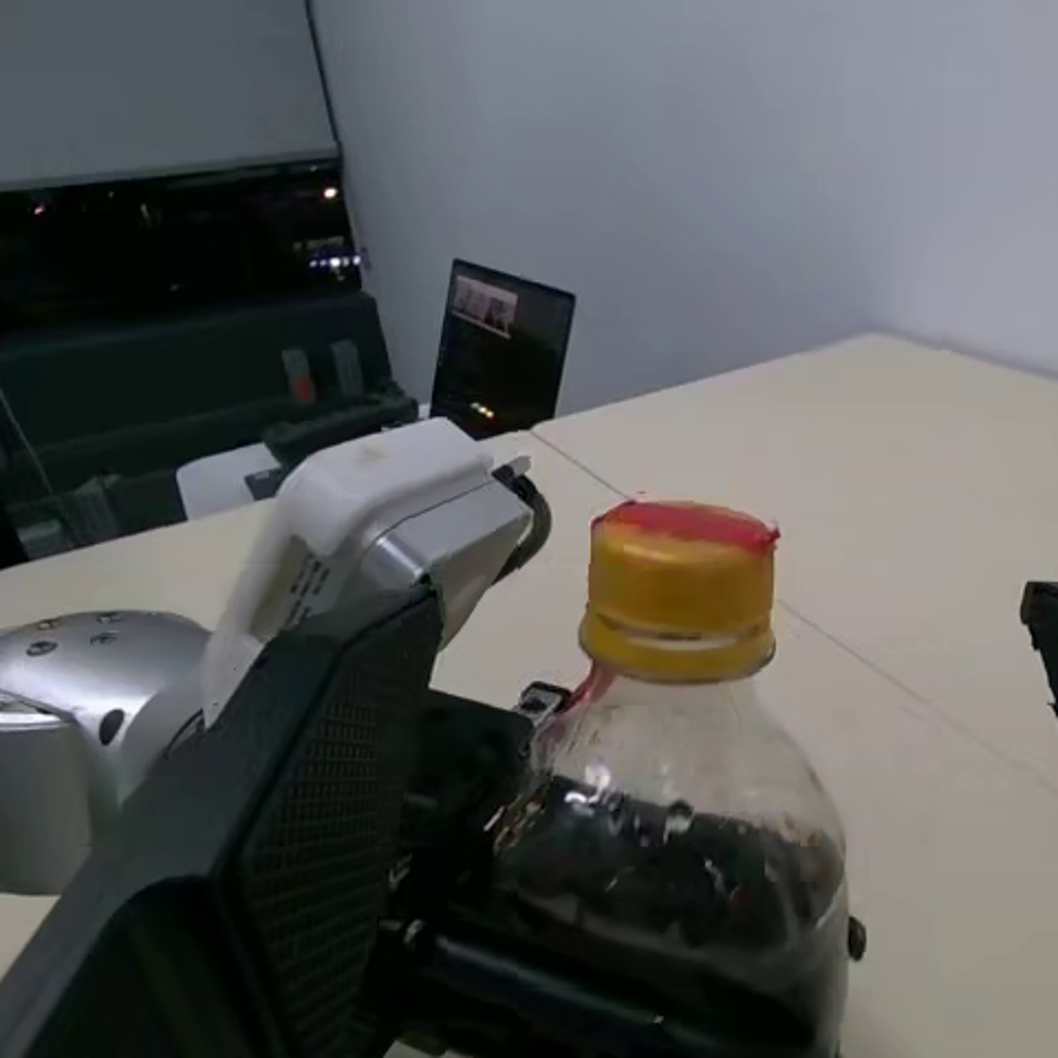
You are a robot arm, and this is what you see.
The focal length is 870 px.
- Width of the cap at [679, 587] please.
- 26 millimeters
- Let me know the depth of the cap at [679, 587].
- 119 millimeters
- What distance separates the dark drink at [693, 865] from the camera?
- 129 millimeters
